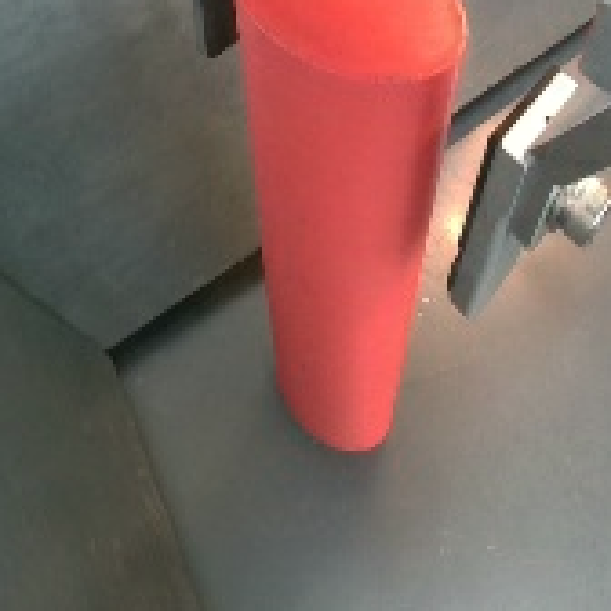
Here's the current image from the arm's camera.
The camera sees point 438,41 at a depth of 109 mm.
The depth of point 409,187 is 130 mm.
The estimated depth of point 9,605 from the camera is 161 mm.
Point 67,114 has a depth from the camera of 227 mm.
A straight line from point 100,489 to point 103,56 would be 128 mm long.
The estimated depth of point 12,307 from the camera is 218 mm.
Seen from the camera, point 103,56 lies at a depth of 229 mm.
